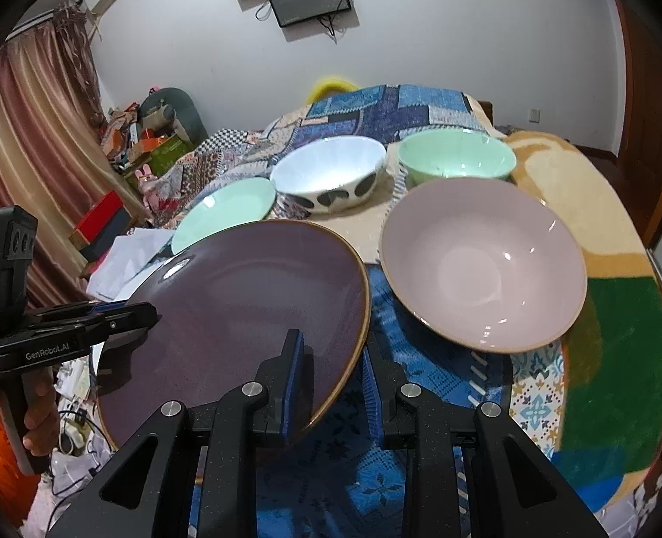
> Out of the green bowl and the spot at (322,64), which one is the farther away?
The spot at (322,64)
> Locate the mint green plate with one point.
(225,209)
> Point to the dark purple plate.
(249,308)
> Point to a pink bowl.
(482,261)
